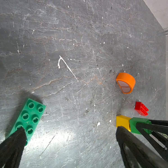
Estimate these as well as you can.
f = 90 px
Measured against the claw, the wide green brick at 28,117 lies left.
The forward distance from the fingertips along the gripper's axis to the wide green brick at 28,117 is 1.5 inches.
